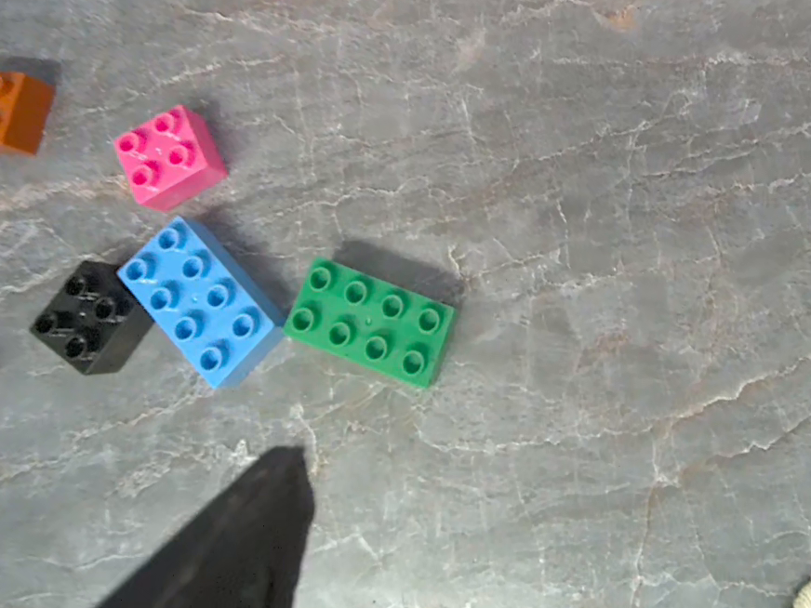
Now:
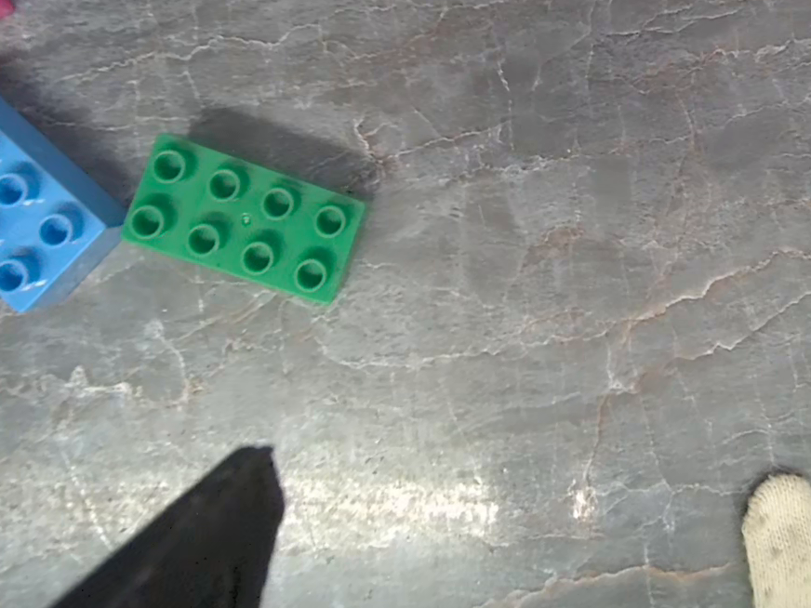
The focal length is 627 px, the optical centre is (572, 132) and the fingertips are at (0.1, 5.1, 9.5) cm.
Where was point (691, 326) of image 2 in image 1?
[727, 426]
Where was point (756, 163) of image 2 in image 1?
[777, 278]
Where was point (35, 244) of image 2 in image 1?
[228, 336]
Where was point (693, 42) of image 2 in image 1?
[714, 178]
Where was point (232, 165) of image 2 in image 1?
[362, 278]
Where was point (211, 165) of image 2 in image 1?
[347, 278]
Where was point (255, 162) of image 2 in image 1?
[377, 278]
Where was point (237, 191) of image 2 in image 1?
[364, 297]
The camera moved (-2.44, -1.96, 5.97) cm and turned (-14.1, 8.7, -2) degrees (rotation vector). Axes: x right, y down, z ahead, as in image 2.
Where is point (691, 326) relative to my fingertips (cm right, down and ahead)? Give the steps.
Same point in image 1: (727, 426)
Lens distortion: small
Without the rotation = (727, 426) rotated by (14.1, -8.7, 2) degrees = (614, 253)
Disparity in x = 614 − 691 = -77 px
Pixels from centre = 614 − 572 = 42 px
Depth = (focal length × move right − pixels from centre × move ahead) / disparity = (627 × (-2.44) − 42 × 5.97) / (-77) = (-1529.88 − 250.74) / (-77) = -1780.62 / (-77) = 23.1 cm
Right of the camera ≈ 4.4 cm
Down from the camera ≈ 6.7 cm
From the fingertips = (right, down, depth) − fingertips = (4.4, 6.7, 23.1) − (0.1, 5.1, 9.5) = (4.3, 1.6, 13.6) cm
Between the fingers? no
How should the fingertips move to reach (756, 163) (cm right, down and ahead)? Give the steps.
Same point in image 1: (777, 278)
Lens distortion: small
Without the rotation = (777, 278) rotated by (14.1, -8.7, 2) degrees = (669, 124)
Disparity in x = 669 − 756 = -87 px
Pixels from centre = 669 − 572 = 97 px
Depth = (focal length × move right − pixels from centre × move ahead) / disparity = (627 × (-2.44) − 97 × 5.97) / (-87) = (-1529.88 − 579.09) / (-87) = -2108.97 / (-87) = 24.2 cm
Right of the camera = (x − centre x) × depth / focal length = (756 − 572) × 24.2 / 627 = 7.1 cm
Down from the camera = (y − centre y) × depth / focal length = (163 − 132) × 24.2 / 627 = 1.2 cm
From the fingertips = (right, down, depth) − fingertips = (7.1, 1.2, 24.2) − (0.1, 5.1, 9.5) = (7.0, -3.9, 14.7) cm
Between the fingers? no
